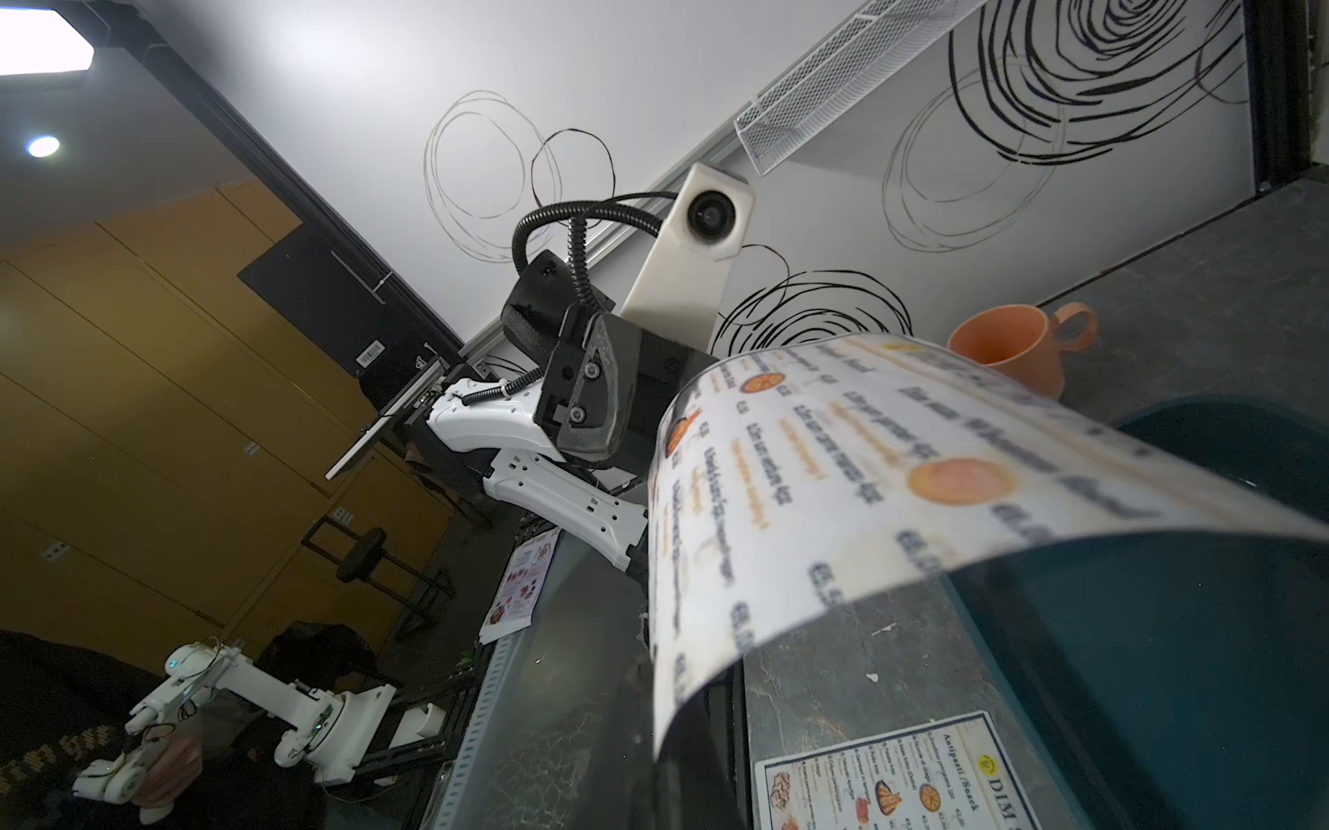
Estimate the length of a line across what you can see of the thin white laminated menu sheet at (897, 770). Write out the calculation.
Actual size ≈ 20.9 cm
Opposite edges: (754, 770), (1013, 770)
Size in the image = 1013 - 754 = 259 px
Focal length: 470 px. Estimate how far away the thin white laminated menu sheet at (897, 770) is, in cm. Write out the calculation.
Depth = focal length * actual size / size in the image = 470 * 20.9 / 259 = 37.9 cm
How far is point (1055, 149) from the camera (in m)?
0.559
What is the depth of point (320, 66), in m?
0.596
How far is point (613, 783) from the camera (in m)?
0.062
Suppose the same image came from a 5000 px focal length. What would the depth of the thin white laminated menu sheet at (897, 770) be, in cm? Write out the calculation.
Depth = focal length * actual size / size in the image = 5000 * 20.9 / 259 = 403.5 cm
